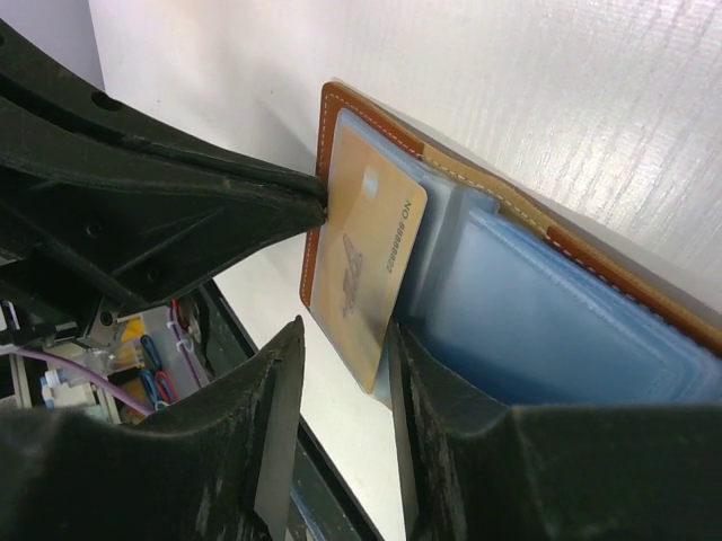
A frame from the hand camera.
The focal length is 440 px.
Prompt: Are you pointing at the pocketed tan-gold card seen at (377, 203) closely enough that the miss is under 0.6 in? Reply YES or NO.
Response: NO

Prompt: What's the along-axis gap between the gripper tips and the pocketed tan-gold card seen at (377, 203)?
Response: 2.3 cm

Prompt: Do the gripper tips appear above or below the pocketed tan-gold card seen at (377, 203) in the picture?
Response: below

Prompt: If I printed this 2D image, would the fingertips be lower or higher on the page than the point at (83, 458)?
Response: higher

